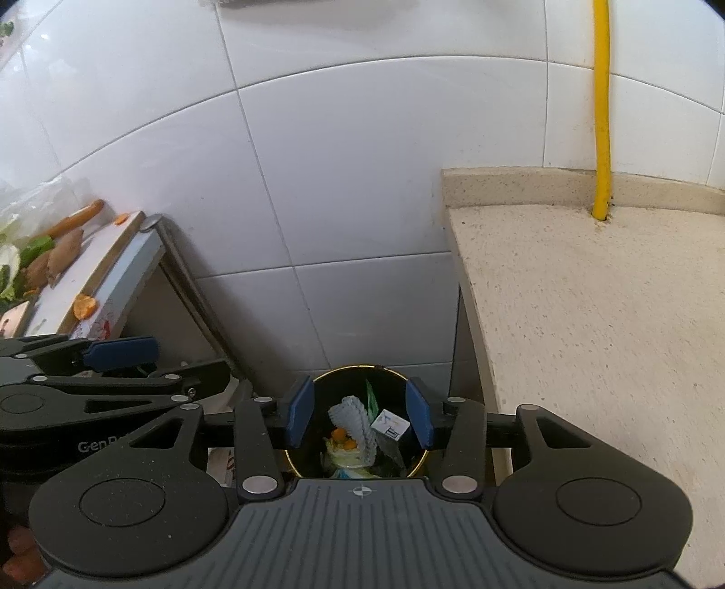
pixel (515, 394) depth from viewpoint: 8 in
pixel (398, 61) depth from viewpoint: 10 in
pixel (248, 248) vs pixel (124, 476) nearer camera: pixel (124, 476)
depth difference (pixel (369, 246) farther than pixel (346, 131)): 4 in
camera-to-pixel (596, 212) distance: 12 in
pixel (248, 248) to pixel (124, 476) dist: 16 in
pixel (346, 131) to pixel (398, 61) straight line: 4 in
